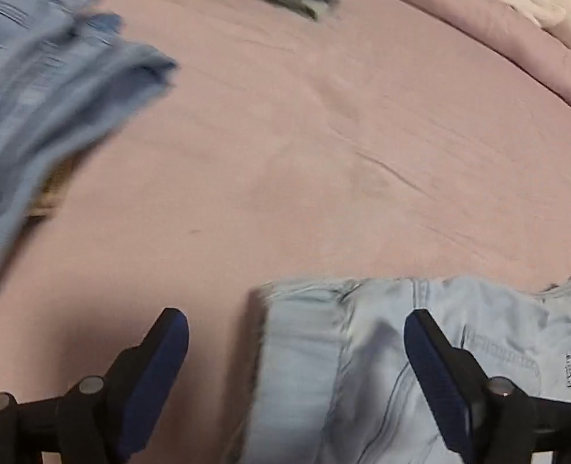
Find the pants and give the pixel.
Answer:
(414, 394)

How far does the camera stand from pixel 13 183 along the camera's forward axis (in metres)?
0.14

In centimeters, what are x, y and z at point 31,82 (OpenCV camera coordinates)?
(-13.8, -7.9, 14.2)

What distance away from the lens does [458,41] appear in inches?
17.80

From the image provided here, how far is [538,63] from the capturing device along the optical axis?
469 millimetres

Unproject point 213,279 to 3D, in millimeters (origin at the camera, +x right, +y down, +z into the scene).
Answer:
(-38, 24, 180)

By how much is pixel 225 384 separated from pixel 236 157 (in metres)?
0.14

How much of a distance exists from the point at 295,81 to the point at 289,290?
0.623ft

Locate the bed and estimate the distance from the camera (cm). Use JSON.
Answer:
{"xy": [328, 146], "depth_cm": 24.8}

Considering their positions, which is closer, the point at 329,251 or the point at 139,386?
the point at 139,386

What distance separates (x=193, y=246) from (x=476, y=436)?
0.523ft

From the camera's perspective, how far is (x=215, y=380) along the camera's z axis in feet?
0.51

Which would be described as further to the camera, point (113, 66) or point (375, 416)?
point (113, 66)

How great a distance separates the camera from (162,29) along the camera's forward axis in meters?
0.27

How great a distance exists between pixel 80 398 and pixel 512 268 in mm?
291

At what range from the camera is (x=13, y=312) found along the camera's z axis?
0.456 ft

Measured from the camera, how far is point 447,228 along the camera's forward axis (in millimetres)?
242

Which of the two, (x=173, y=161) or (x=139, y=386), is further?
(x=173, y=161)

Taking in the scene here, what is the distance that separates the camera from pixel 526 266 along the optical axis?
24.9 cm
